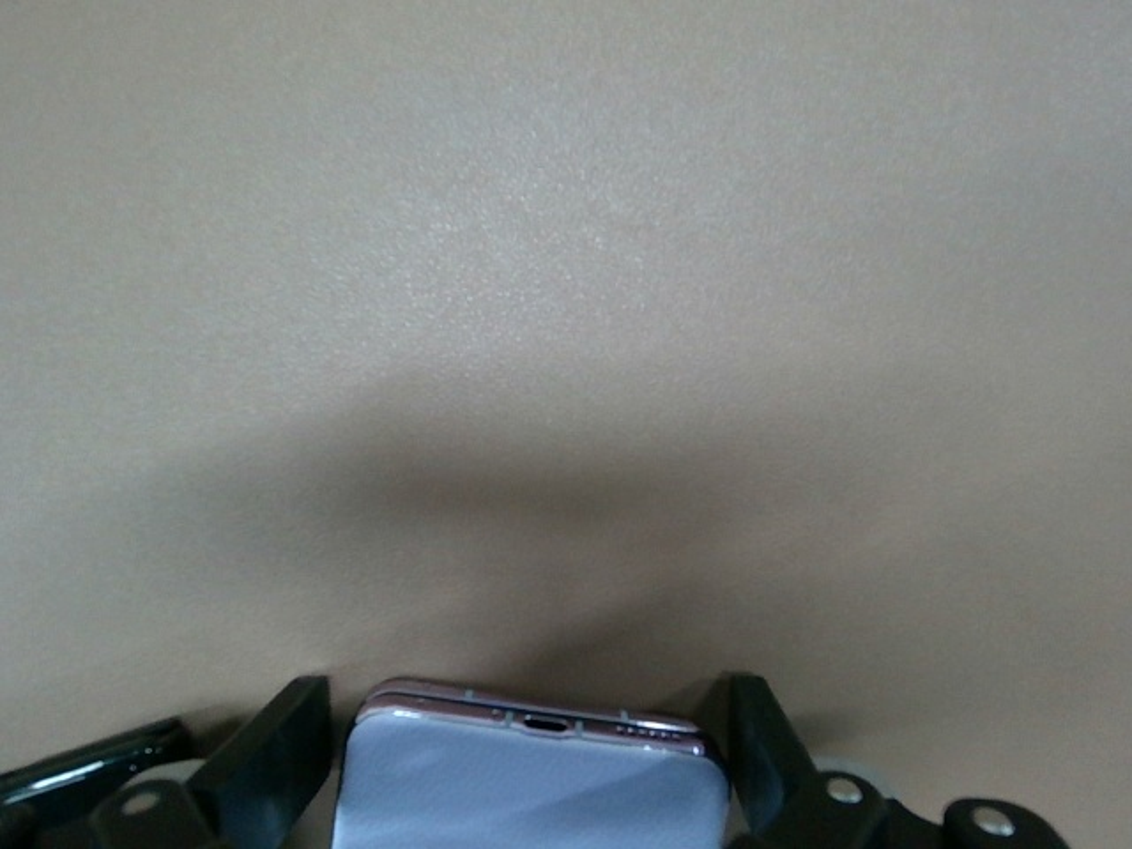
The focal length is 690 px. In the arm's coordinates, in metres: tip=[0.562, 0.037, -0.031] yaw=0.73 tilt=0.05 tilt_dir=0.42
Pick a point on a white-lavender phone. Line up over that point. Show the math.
White-lavender phone: at (540, 779)
Spot straight below the gripper: (528, 691)
Gap right in the picture ≈ 0.003 m
Gap up in the picture ≈ 0.000 m
Picture right, in the arm's axes = (cos(yaw), sin(yaw)) = (cos(0.73), sin(0.73)) = (0.745, 0.667)
Picture up, in the arm's axes = (-sin(yaw), cos(yaw)) = (-0.667, 0.745)
Move = gap right × picture right + gap up × picture up = 0.003 × (0.745, 0.667) + 0.000 × (-0.667, 0.745) = (0.002, 0.002) m
New position = tip + move = (0.562, 0.037) + (0.002, 0.002) = (0.564, 0.039) m
Distance to move = √(0.002² + 0.002²) = 0.003 m
Lined up to begin with (within 0.02 m)? 0.003 < 0.02, so yes
